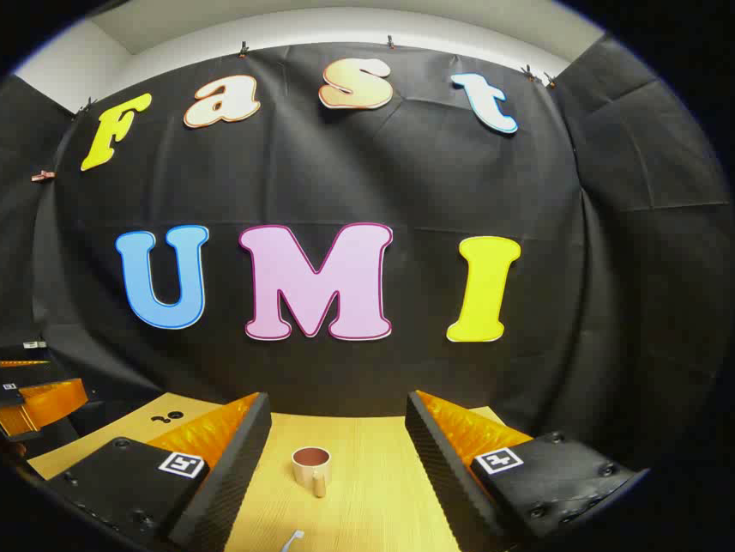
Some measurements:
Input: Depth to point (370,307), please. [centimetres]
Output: That's 64 cm.
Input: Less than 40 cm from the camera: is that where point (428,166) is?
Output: Nope.
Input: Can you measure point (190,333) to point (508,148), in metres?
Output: About 1.07 m, straight-line.
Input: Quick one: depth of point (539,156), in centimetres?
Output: Maybe 64 cm.
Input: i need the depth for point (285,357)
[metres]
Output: The camera is 0.65 m from point (285,357).
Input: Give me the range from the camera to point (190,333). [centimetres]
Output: It's roughly 62 cm from the lens.
